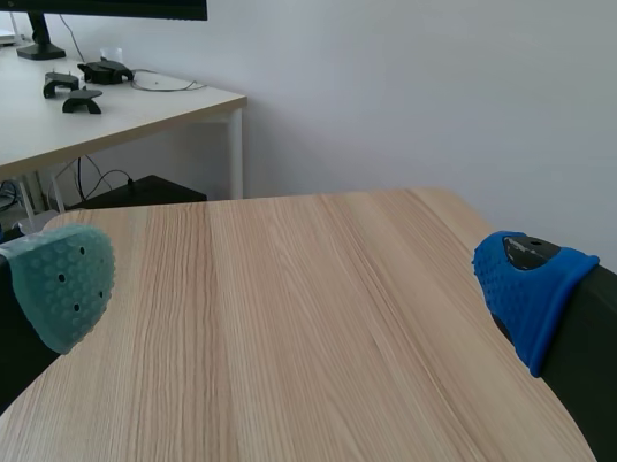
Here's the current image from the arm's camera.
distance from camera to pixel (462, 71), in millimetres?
804 millimetres.

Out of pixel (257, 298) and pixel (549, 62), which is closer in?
Pixel (257, 298).

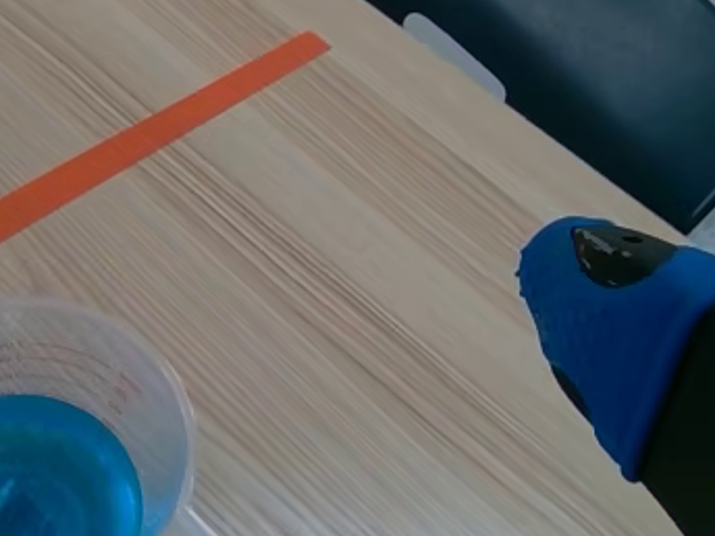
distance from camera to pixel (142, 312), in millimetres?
349 millimetres.

